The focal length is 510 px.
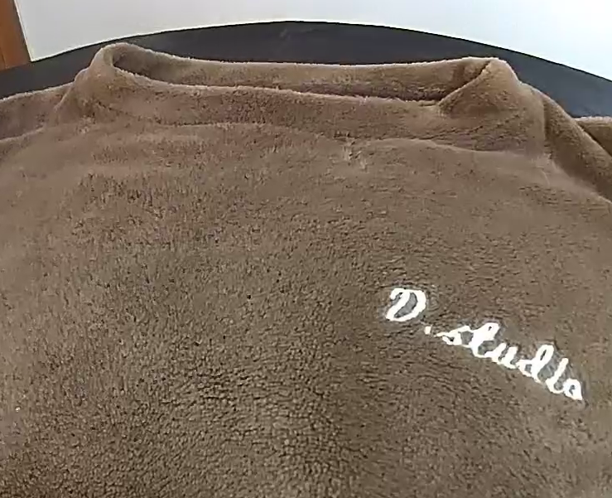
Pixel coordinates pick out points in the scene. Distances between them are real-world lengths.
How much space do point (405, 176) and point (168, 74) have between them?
16.1cm

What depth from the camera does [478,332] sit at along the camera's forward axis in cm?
14.2

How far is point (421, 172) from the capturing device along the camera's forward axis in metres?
0.200

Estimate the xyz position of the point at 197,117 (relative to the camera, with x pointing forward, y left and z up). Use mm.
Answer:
(237, 50, 65)

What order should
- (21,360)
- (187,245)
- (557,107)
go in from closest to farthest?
(21,360), (187,245), (557,107)

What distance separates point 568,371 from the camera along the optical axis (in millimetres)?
131

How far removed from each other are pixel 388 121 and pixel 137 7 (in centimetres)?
161.1

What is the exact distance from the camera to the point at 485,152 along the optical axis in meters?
0.215

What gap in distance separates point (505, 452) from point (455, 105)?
168mm

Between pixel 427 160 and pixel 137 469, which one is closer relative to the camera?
pixel 137 469

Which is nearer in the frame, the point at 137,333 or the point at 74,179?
the point at 137,333

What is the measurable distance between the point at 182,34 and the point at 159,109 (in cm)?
22.0

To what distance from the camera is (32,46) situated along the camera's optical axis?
163.6 centimetres

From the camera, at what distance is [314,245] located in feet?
0.549

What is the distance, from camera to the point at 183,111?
241 millimetres

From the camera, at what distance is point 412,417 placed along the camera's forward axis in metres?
0.122

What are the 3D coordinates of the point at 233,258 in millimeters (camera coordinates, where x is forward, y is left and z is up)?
(164, 23, -3)

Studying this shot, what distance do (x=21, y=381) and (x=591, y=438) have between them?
16.3 centimetres

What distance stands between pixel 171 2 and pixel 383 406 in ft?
5.522

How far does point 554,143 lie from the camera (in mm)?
219

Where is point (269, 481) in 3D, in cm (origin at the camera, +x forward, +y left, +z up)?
(10.9, 0.8, -5.3)

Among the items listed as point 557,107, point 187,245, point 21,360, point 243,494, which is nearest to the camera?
point 243,494

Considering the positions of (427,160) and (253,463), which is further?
(427,160)
